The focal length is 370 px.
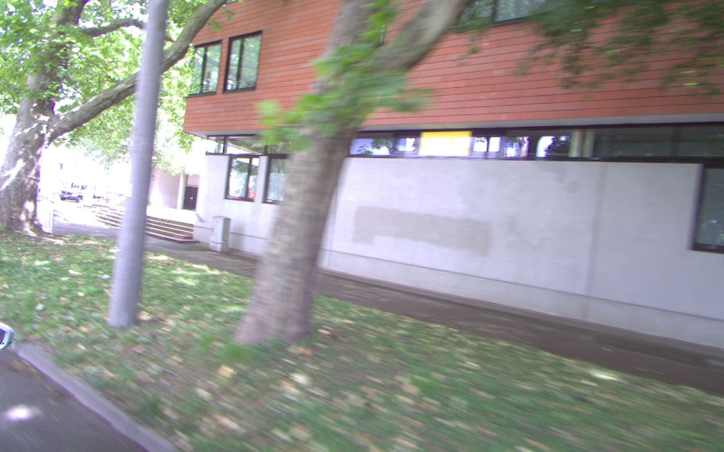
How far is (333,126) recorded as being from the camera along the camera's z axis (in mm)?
3225

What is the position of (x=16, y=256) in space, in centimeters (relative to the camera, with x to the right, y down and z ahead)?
(-610, 34, 653)

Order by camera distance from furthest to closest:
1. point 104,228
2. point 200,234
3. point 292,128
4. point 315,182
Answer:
point 104,228, point 200,234, point 315,182, point 292,128

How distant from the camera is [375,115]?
82.3 inches

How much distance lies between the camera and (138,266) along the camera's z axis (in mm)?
3824

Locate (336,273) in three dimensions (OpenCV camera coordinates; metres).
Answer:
(-0.77, 1.02, 10.56)

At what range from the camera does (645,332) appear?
7.04 m

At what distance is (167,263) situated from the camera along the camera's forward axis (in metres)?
8.26

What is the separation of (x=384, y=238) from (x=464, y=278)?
7.76 ft

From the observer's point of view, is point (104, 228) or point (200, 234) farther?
point (104, 228)

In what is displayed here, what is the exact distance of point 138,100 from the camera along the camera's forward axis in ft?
12.2

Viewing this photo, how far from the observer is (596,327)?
719cm

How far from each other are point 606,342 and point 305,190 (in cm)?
586

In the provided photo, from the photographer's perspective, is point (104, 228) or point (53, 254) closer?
point (53, 254)

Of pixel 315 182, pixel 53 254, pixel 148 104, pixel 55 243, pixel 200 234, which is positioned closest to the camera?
pixel 315 182

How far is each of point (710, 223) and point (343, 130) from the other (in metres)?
7.33

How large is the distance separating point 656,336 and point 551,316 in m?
1.76

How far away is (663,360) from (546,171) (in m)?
4.04

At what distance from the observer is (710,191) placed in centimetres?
675

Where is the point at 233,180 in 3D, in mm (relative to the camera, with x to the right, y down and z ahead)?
(-4716, -1938, 13454)

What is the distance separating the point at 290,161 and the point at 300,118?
0.79 metres

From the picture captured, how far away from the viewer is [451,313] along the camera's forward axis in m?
7.15

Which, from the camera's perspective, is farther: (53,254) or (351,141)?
(53,254)
